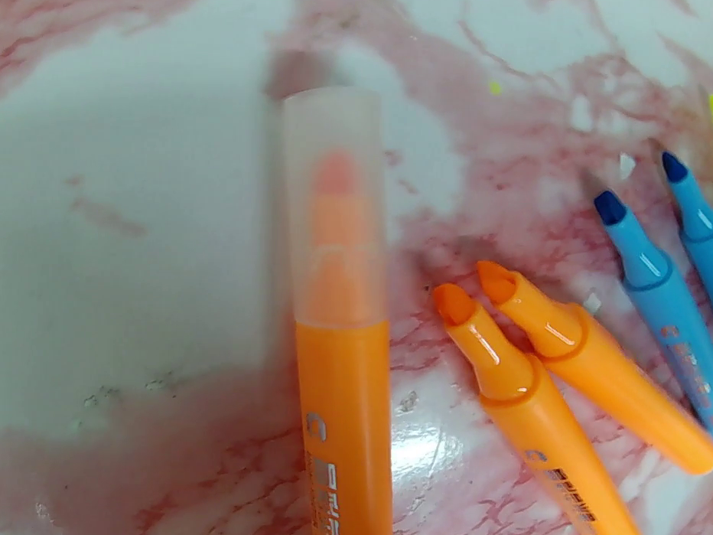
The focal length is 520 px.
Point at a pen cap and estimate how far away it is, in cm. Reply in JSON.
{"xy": [331, 126], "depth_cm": 7.4}
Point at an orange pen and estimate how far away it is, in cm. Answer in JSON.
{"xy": [522, 399], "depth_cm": 9.5}
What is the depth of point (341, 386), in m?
0.079
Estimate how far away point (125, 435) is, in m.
0.080
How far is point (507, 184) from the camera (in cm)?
9.6
